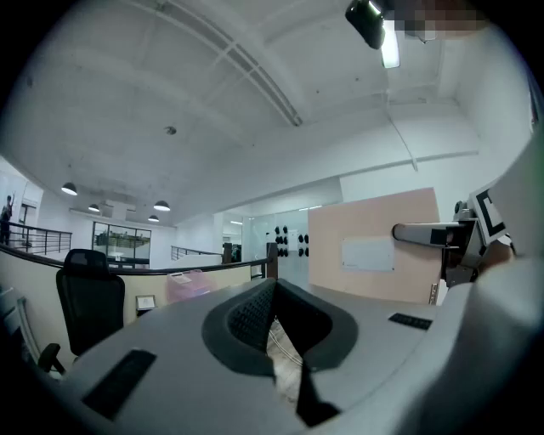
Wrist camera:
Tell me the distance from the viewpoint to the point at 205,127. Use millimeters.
Close to 2319 mm.
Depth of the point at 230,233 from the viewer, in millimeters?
Depth: 5017 mm.
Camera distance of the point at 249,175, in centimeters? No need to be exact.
Depth: 270 cm.
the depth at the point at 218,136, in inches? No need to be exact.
The depth is 103 in.
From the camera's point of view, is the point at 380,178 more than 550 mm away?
Yes.
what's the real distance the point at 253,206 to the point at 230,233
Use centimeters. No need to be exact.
It's about 142 cm.
